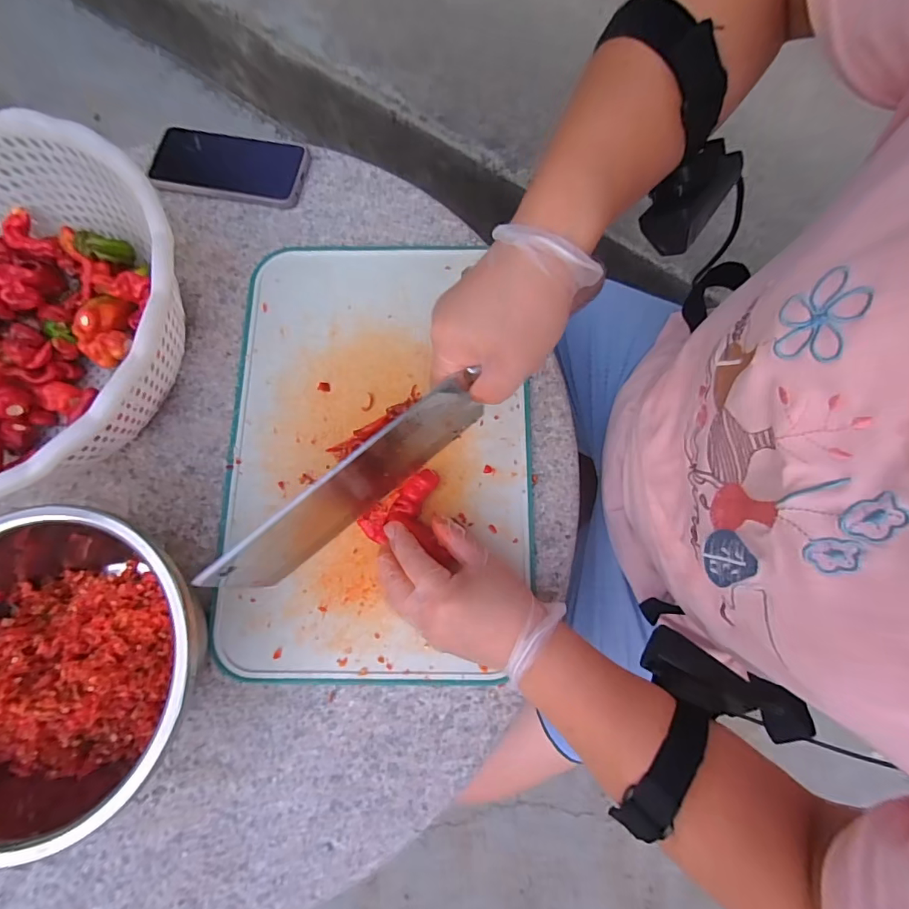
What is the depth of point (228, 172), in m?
0.489
